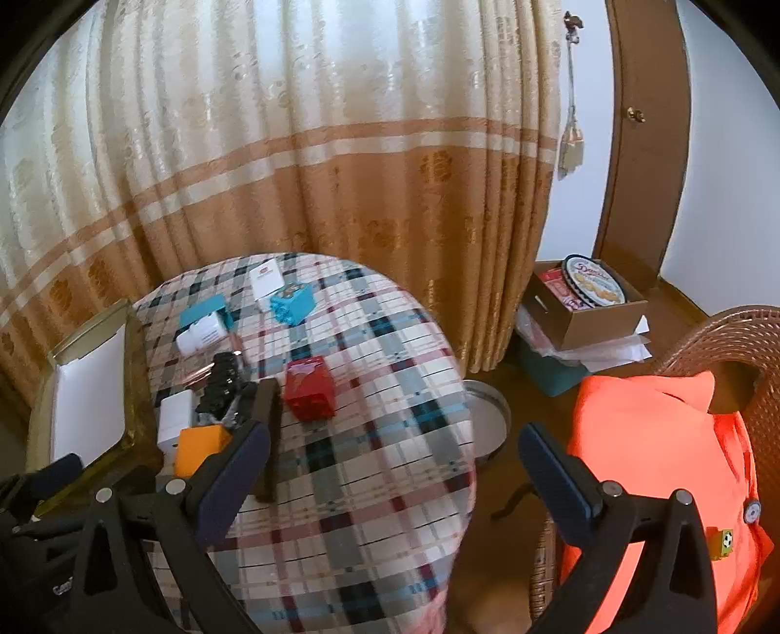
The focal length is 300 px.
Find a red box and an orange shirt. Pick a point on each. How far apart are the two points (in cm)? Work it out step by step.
Red box: at (310, 390), depth: about 20.6 cm
Orange shirt: at (618, 443), depth: about 28.6 cm
Offset across the image: about 36.2 cm
Depth offset = 28.6 - 20.6 = 8.0 cm
Distance = sqrt(offset across the image^2 + depth offset^2) = sqrt(36.2^2 + 8.0^2) = 37.1 cm
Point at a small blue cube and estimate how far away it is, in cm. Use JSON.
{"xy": [293, 302], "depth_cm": 30.1}
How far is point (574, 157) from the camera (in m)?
0.673
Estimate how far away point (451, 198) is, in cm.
62.6
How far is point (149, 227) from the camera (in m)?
0.399
